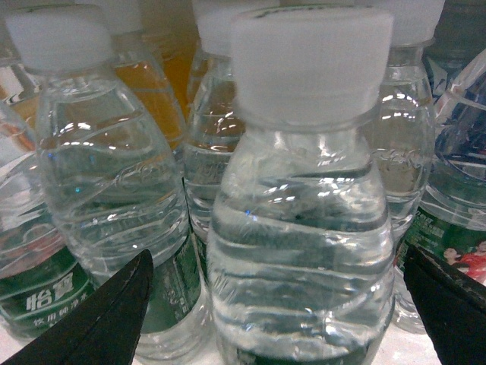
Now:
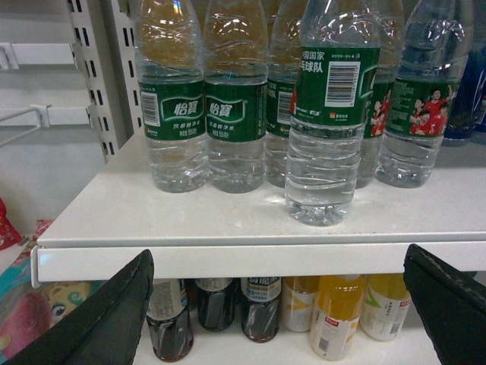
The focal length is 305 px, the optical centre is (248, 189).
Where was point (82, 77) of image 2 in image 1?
out of view
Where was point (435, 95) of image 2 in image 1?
[482, 246]
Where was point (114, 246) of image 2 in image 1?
out of view
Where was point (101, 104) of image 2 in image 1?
hidden
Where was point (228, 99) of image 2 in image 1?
hidden
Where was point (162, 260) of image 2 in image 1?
out of view
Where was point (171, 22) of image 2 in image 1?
out of view
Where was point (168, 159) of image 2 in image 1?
hidden
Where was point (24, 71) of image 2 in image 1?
out of view
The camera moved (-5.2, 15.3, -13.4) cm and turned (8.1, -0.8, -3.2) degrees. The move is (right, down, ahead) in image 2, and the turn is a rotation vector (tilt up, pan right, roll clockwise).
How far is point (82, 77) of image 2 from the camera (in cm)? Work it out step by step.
Same point in image 1: out of view, so can't triangulate
Depth ≈ 52.0 cm
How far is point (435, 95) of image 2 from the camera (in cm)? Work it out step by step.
Same point in image 1: (482, 246)
Lens distortion: small
Without the rotation = (482, 246) rotated by (-8.1, 0.8, 3.2) degrees = (494, 307)
Shift in y = 307 - 95 = 212 px
Pixels from centre = 307 - 189 = 118 px
Depth = (focal length · move down - pixels from centre · move ahead) / shift = (305 · 15.3 - 118 · (-13.4)) / 212 = (4666.5 - (-1581.2)) / 212 = 6247.7 / 212 = 29.5 cm
